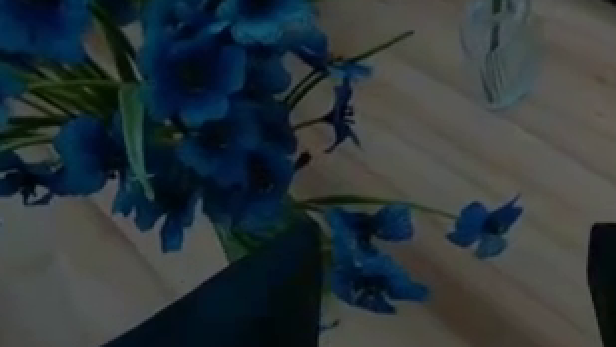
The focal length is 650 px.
The blue flowers seen at (156, 74) appears at a camera distance of 210 mm.
The straight-line distance between pixel (286, 186) and pixel (12, 166) is 94 mm.
From where the picture was taken, pixel (286, 186) is about 261 mm away.
Between pixel (290, 132) and pixel (20, 36), the lens is nearest to pixel (20, 36).
Looking at pixel (192, 308) and pixel (12, 166), the camera sits closer to pixel (192, 308).
From the viewpoint of this photo, pixel (529, 132) is 455 mm away.
The direct distance between pixel (192, 308) and the blue flowers seen at (156, 74) works out to 145 mm.
Taking depth into account, pixel (20, 36) and pixel (529, 132) are 359 mm apart.
